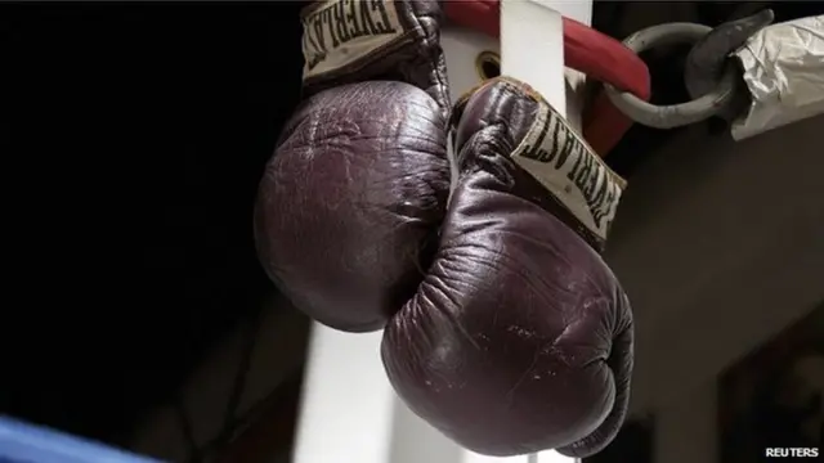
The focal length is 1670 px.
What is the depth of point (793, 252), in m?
1.57
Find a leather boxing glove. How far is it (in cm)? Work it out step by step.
Pixel: (518, 290)
Endpoints: (515, 452), (523, 84)
Span in pixels = sqrt((523 - 515)^2 + (452 - 84)^2) = 368 px
Real span ≈ 25.0 cm
Depth = focal length * real span / span in pixels = 1670 * 25.0 / 368 = 113.5 cm
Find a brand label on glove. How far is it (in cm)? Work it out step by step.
Pixel: (571, 170)
Endpoints: (533, 125), (610, 223)
Span in pixels = sqrt((610 - 533)^2 + (223 - 125)^2) = 125 px
Real span ≈ 8.9 cm
Depth = focal length * real span / span in pixels = 1670 * 8.9 / 125 = 118.9 cm
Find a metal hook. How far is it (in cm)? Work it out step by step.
Pixel: (719, 52)
Endpoints: (686, 89), (765, 9)
Span in pixels = sqrt((765 - 686)^2 + (89 - 9)^2) = 112 px
Real span ≈ 10.0 cm
Depth = focal length * real span / span in pixels = 1670 * 10.0 / 112 = 149.1 cm
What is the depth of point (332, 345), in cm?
139.1
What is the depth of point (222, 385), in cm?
147.7
